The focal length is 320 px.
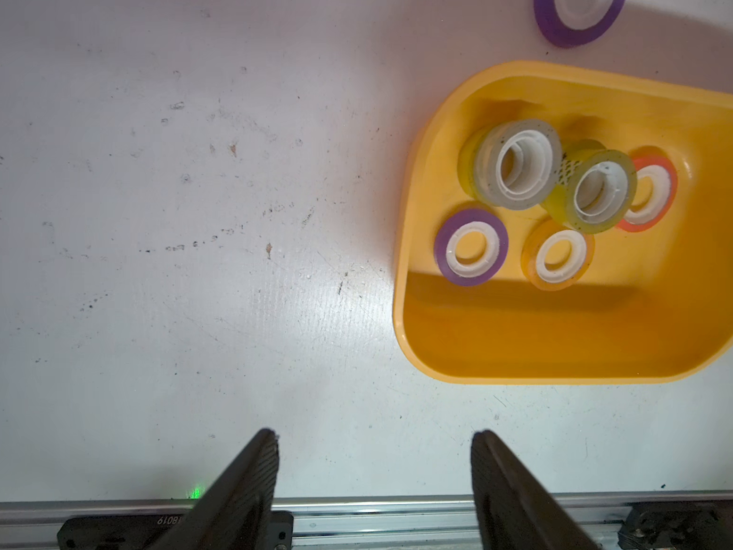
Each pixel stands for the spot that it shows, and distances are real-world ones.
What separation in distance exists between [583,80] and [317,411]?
10.83 inches

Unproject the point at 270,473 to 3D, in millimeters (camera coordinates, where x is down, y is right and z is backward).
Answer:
(53, -27, -92)

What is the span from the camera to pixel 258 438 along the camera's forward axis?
3.52 inches

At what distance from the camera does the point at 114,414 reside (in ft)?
0.831

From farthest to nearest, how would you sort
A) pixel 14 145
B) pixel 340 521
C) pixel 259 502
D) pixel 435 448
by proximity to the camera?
pixel 340 521
pixel 435 448
pixel 14 145
pixel 259 502

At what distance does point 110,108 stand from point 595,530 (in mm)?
615

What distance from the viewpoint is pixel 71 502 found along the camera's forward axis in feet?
0.921

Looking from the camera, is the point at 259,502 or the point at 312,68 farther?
the point at 312,68

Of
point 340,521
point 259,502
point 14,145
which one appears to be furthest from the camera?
point 340,521

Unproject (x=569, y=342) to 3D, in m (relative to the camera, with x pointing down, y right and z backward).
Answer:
(0.048, 0.154, -0.237)

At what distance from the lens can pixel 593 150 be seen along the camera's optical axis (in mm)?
192

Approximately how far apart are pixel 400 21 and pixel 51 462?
0.402m

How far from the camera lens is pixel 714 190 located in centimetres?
22.4

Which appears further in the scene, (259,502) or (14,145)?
(14,145)

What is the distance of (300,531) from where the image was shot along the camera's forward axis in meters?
0.328

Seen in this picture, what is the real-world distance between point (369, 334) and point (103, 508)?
0.280m

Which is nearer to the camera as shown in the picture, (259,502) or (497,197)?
(259,502)

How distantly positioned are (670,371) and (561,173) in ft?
0.524

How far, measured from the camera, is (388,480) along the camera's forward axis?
318mm

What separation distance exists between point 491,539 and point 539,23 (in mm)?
242

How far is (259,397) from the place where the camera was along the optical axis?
26.4 centimetres

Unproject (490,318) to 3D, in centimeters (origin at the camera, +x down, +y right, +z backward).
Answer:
(3.1, 9.5, -24.2)

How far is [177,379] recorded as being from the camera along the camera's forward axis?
0.815 feet
